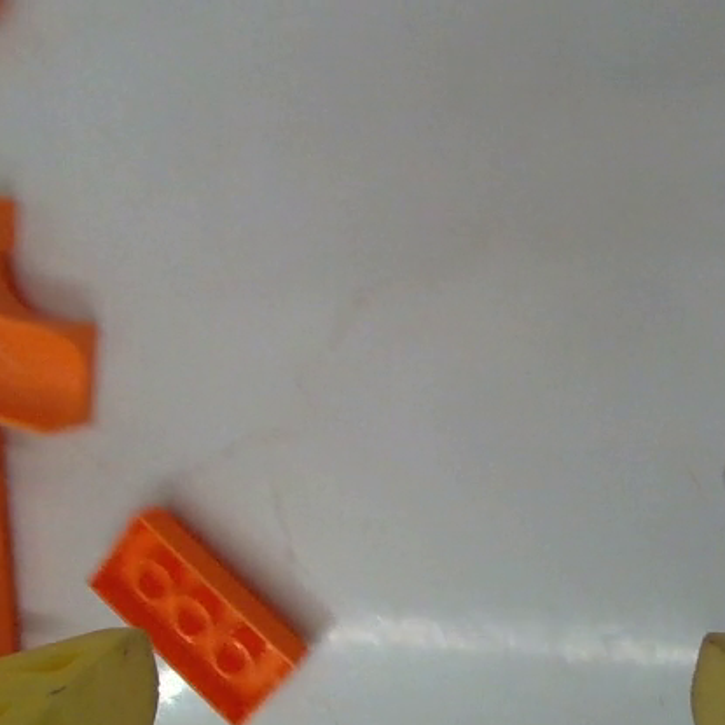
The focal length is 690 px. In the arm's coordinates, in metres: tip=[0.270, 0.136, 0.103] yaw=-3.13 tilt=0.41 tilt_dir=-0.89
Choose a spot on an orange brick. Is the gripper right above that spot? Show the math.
Orange brick: pixel (198, 615)
Spot straight below the gripper: (512, 501)
Gap right in the picture ≈ -0.088 m
Gap up in the picture ≈ -0.039 m
Picture right, in the arm's axes = (cos(yaw), sin(yaw)) = (cos(-3.13), sin(-3.13)) = (-1.000, -0.012)
Picture up, in the arm's axes = (-sin(yaw), cos(yaw)) = (0.012, -1.000)
Move = gap right × picture right + gap up × picture up = -0.088 × (-1.000, -0.012) + (-0.039) × (0.012, -1.000) = (0.088, 0.040) m
Target = tip + move = (0.270, 0.136) + (0.088, 0.040) = (0.358, 0.176) m
Distance to move = √(0.088² + 0.040²) = 0.097 m
Lined up (within 0.02 m)? 0.097 ≥ 0.02, so no
